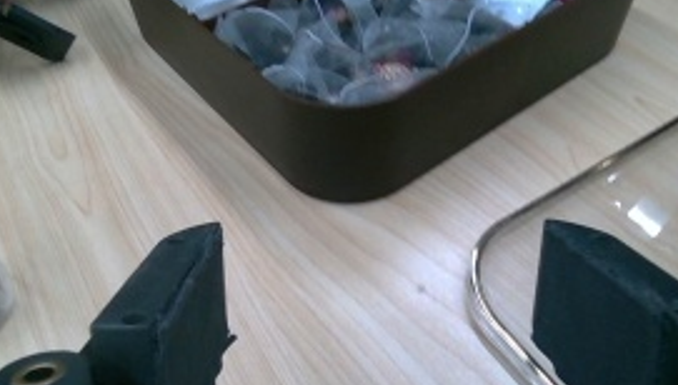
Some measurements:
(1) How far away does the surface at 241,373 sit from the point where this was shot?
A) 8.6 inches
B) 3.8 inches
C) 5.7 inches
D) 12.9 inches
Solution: A)
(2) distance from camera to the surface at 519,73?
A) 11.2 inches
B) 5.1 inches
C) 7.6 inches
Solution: A)
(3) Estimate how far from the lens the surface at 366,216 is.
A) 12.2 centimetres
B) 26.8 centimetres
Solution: B)
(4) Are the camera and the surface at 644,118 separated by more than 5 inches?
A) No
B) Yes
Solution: B)
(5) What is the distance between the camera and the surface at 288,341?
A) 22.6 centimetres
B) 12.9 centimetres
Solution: A)
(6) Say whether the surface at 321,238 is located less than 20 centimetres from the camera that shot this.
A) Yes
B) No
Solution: B)
